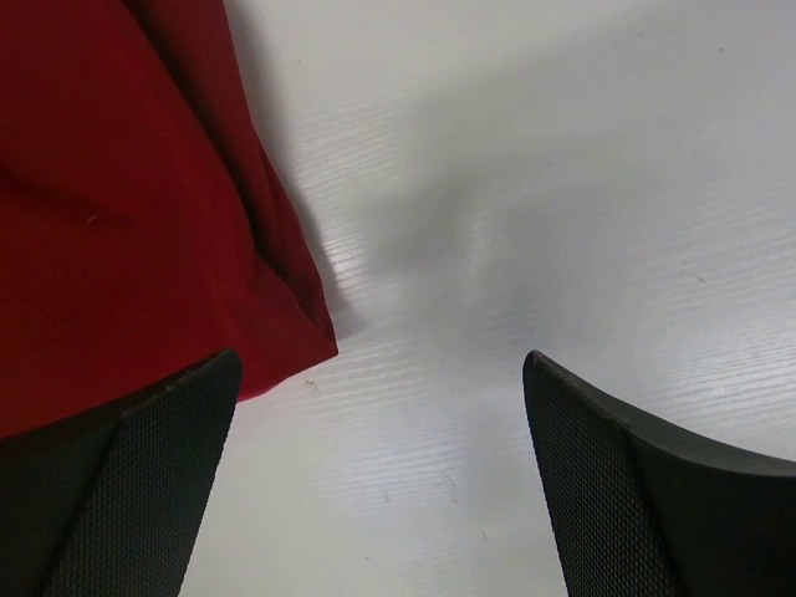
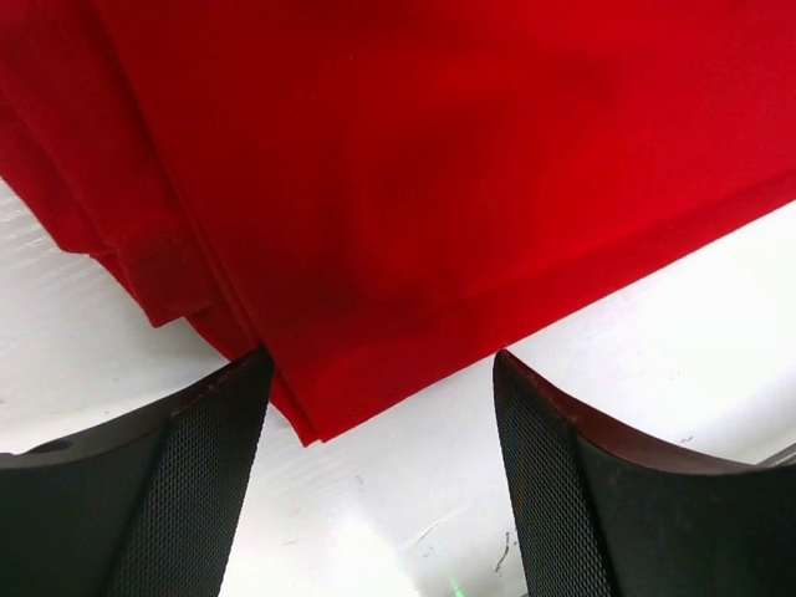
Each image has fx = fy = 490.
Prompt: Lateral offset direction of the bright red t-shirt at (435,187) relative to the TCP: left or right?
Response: right

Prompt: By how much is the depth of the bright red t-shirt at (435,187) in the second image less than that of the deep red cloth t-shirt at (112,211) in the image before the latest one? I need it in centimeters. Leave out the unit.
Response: 7.4

